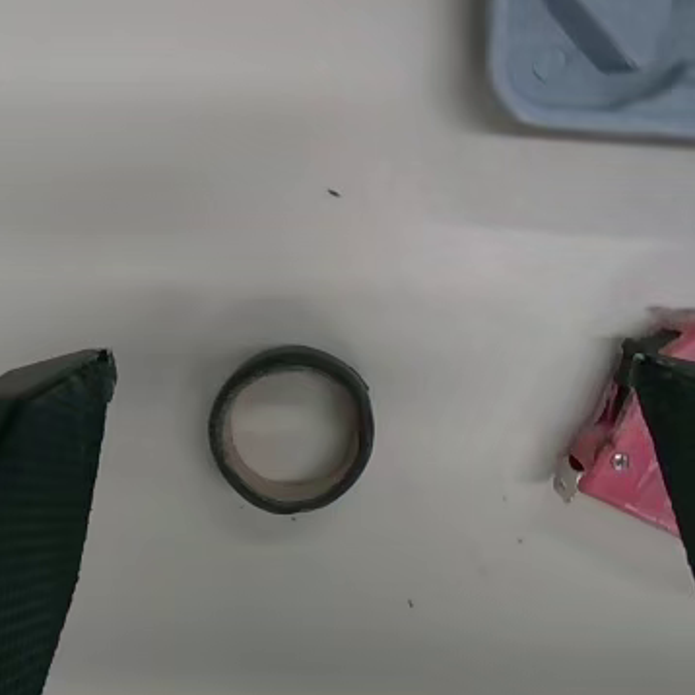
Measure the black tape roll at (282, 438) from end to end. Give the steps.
Actual span ≈ 4.0 cm
Edge pixels: (233, 488), (351, 370)
Apparent span = sqrt((351 - 233)^2 + (488 - 370)^2) = 167 px
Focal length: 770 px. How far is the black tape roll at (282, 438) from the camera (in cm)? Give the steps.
Depth = focal length * actual span / apparent span = 770 * 4.0 / 167 = 18.4 cm
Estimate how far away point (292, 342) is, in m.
0.184
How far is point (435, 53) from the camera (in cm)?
17.1
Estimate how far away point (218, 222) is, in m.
0.181
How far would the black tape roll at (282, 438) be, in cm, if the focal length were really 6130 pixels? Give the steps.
Depth = focal length * actual span / apparent span = 6130 * 4.0 / 167 = 146.8 cm
